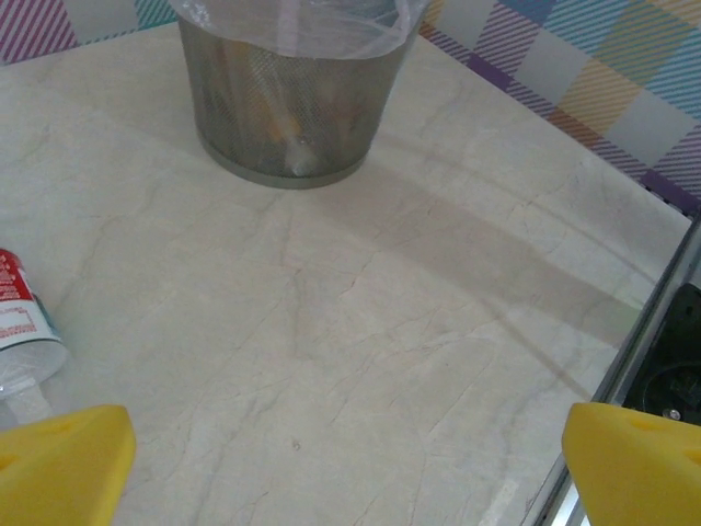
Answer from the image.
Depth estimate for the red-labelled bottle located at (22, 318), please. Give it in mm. Approximately 288 millimetres.
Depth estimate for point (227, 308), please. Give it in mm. Approximately 382 millimetres.
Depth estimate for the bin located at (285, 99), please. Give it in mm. Approximately 376 millimetres.
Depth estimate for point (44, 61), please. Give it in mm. Approximately 512 millimetres.
